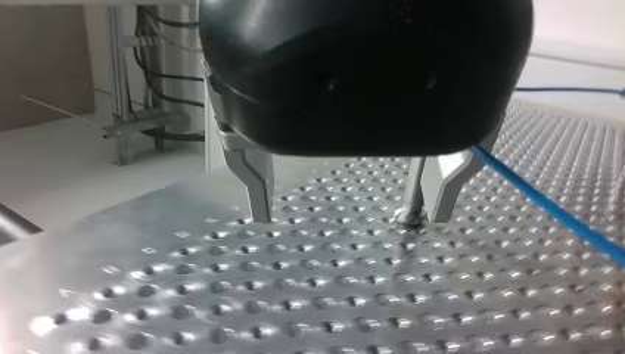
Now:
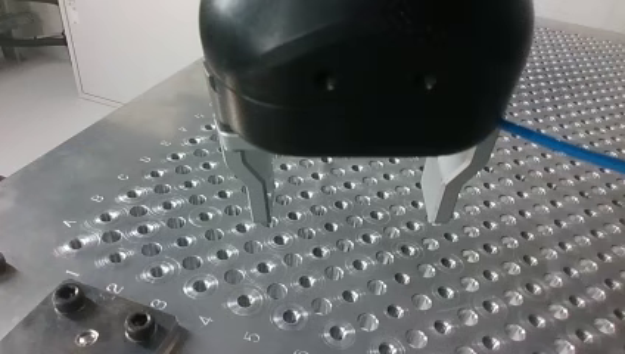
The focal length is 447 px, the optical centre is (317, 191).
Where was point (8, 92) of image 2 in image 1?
[150, 176]
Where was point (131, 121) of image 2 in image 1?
[197, 190]
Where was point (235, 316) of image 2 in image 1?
out of view
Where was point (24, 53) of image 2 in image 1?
[171, 146]
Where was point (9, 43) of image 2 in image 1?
[161, 136]
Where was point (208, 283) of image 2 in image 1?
out of view
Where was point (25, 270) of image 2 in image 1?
out of view
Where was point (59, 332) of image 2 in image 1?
out of view
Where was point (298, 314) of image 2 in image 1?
out of view
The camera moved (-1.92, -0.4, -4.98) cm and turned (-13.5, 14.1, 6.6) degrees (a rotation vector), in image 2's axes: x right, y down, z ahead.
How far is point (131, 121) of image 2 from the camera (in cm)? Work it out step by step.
Same point in image 1: (197, 190)
Lens distortion: small
With the camera's turn undone = (197, 190) rotated by (13.5, -14.1, -6.6) degrees = (57, 99)
Shift in x = 57 − 131 = -74 px
Pixels from centre = 57 − 317 = -260 px
Depth = (focal length × move right − pixels from centre × move ahead) ÷ shift = (447 × (-1.92) − (-260) × (-4.98)) ÷ (-74) = (-858.24 − 1294.8) ÷ (-74) = -2153.04 ÷ (-74) = 29.1 cm
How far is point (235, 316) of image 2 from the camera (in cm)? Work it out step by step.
Same point in image 1: out of view, so can't triangulate
Estimated depth ≈ 17.8 cm
